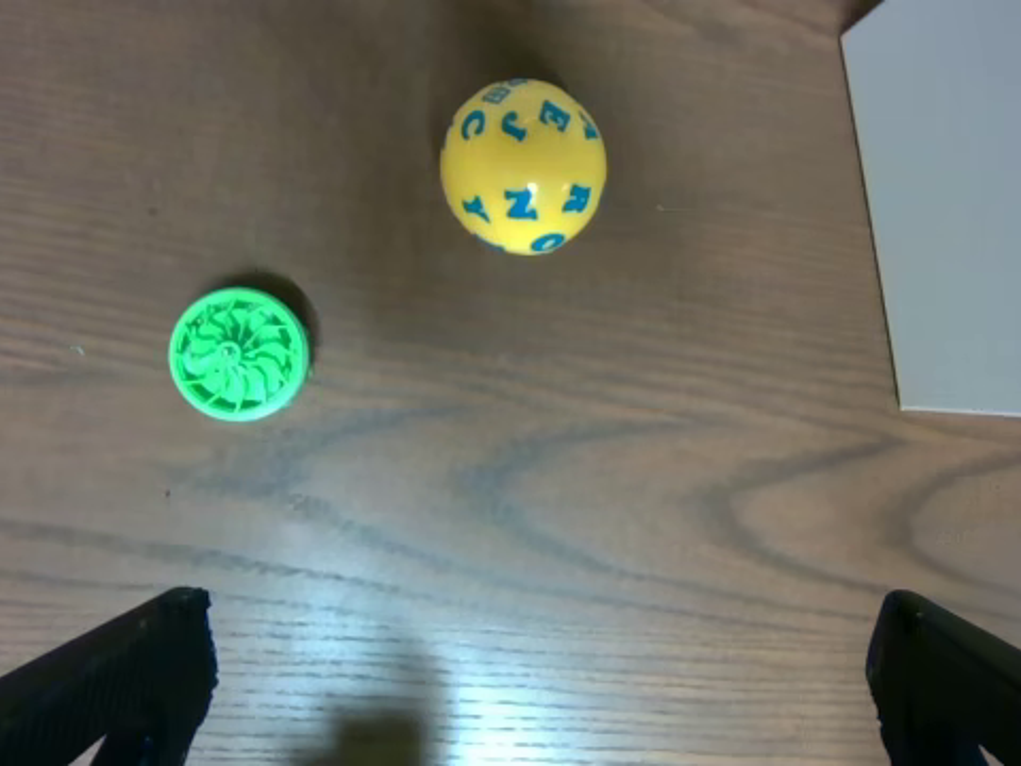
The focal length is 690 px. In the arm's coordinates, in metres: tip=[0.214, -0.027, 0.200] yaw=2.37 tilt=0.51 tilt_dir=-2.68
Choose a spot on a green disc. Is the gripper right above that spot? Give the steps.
Green disc: at (241, 343)
Spot straight below the gripper: (443, 471)
Gap right in the image ≈ -0.079 m
Gap up in the image ≈ 0.053 m
Image right, in the arm's axes = (cos(yaw), sin(yaw)) = (cos(2.37), sin(2.37)) = (-0.717, 0.697)
Image up, in the arm's axes = (-sin(yaw), cos(yaw)) = (-0.697, -0.717)
Move = gap right * image right + gap up * image up = -0.079 * (-0.717, 0.697) + 0.053 * (-0.697, -0.717) = (0.020, -0.093) m
Target = tip + move = (0.214, -0.027) + (0.020, -0.093) = (0.234, -0.120) m
Distance to move = sqrt(0.020^2 + (-0.093)^2) = 0.095 m
Lined up (within 0.02 m)? 0.095 >= 0.02, so no
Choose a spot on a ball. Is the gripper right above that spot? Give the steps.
Ball: at (524, 160)
Spot straight below the gripper: (443, 471)
Gap right in the image ≈ 0.024 m
Gap up in the image ≈ 0.116 m
Image right, in the arm's axes = (cos(yaw), sin(yaw)) = (cos(2.37), sin(2.37)) = (-0.717, 0.697)
Image up, in the arm's axes = (-sin(yaw), cos(yaw)) = (-0.697, -0.717)
Move = gap right * image right + gap up * image up = 0.024 * (-0.717, 0.697) + 0.116 * (-0.697, -0.717) = (-0.098, -0.066) m
Target = tip + move = (0.214, -0.027) + (-0.098, -0.066) = (0.116, -0.093) m
Distance to move = sqrt((-0.098)^2 + (-0.066)^2) = 0.118 m
Lined up (within 0.02 m)? 0.118 >= 0.02, so no
